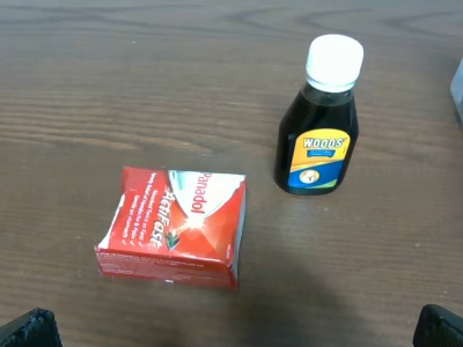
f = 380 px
how far to strafe and how far to raise or lower to aim at the bottle
In inches, please. Shift 2.2 inches right and 0.2 inches up.
Lateral offset, tool tip to the red carton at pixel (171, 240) (inches)? Best guess: 1.3 inches left.
I need the approach-axis distance from the fingertips to the bottle. In inches, please. About 6.2 inches.
